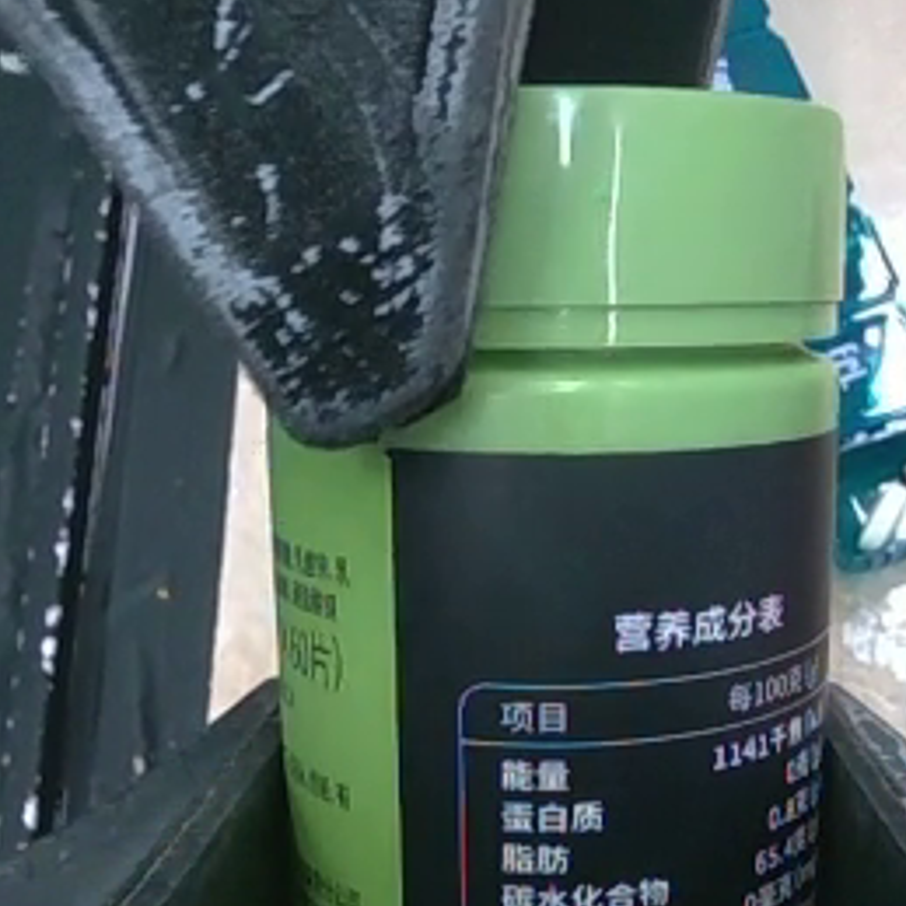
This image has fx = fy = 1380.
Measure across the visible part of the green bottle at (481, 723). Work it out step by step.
Real span ≈ 4.4 cm
Edge pixels: (286, 717), (821, 736)
Span in the image = √((821 - 286)² + (736 - 717)²) = 535 px
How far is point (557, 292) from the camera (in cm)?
9.5
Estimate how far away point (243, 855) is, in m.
0.107
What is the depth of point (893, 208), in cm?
36.4
